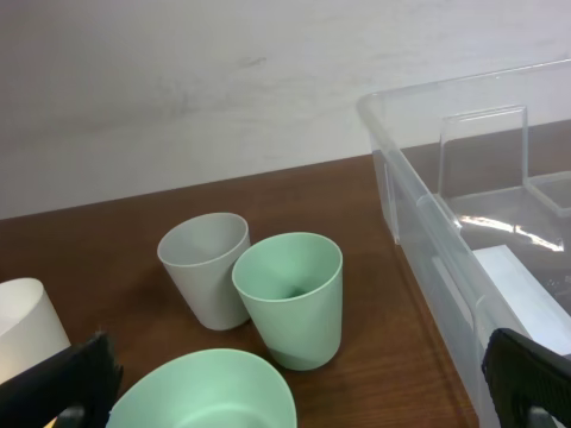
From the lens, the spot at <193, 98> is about 58.7 centimeters away.
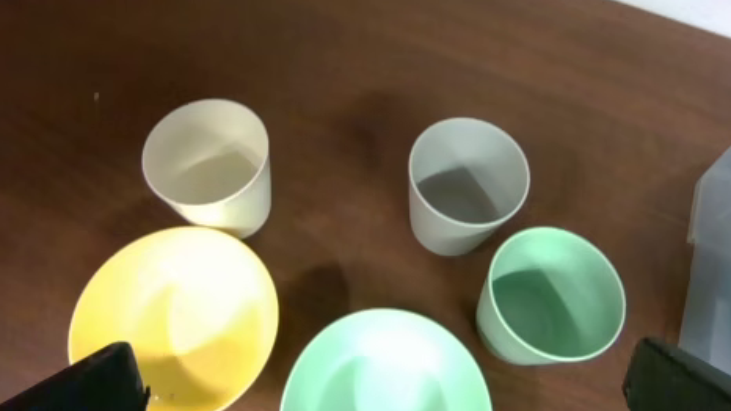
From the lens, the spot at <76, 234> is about 38.8 centimeters away.
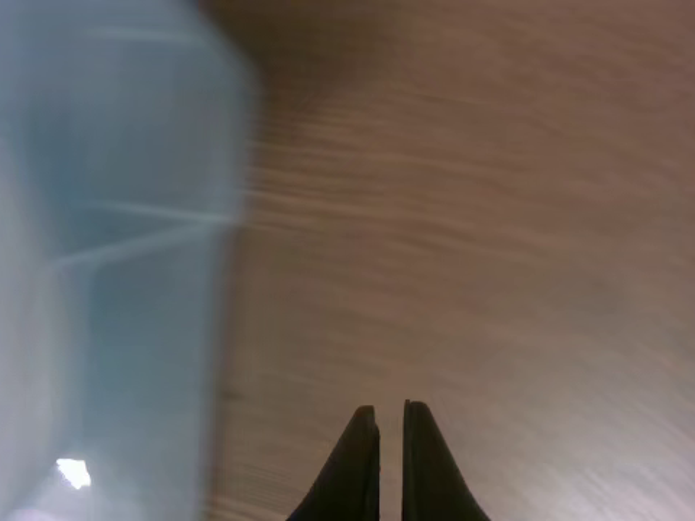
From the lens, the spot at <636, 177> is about 17.0 centimeters away.
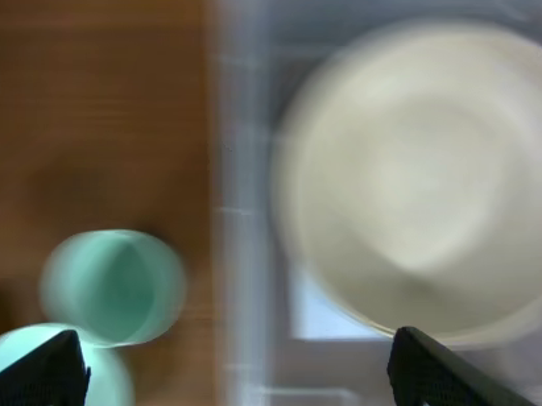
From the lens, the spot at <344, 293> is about 31.7 centimeters away.
